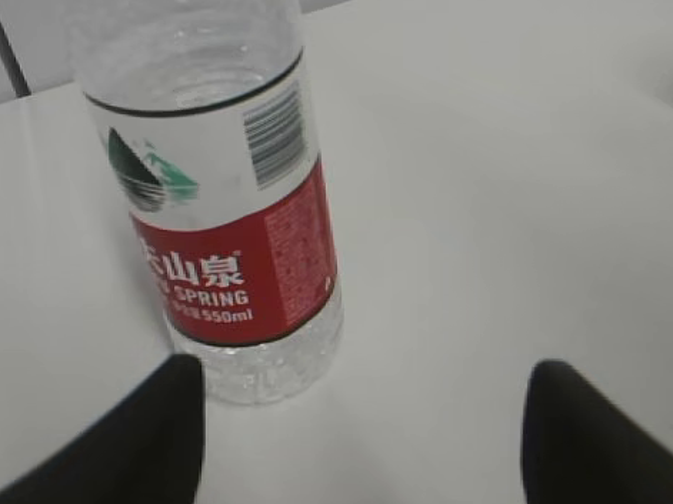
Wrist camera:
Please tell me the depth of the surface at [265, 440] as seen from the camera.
The depth of the surface at [265, 440] is 239 mm.
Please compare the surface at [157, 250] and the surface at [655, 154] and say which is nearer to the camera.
In the depth comparison of the surface at [157, 250] and the surface at [655, 154], the closer one is the surface at [157, 250].
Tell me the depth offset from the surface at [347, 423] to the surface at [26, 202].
Along the optical axis, the surface at [26, 202] is offset behind the surface at [347, 423] by 126 mm.
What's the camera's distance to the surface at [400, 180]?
Looking through the camera, the surface at [400, 180] is about 339 mm away.
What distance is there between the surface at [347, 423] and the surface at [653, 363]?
In the real scene, the surface at [347, 423] and the surface at [653, 363] are separated by 106 mm, point to point.
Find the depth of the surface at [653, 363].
Along the camera's viewing axis, the surface at [653, 363] is 242 mm out.
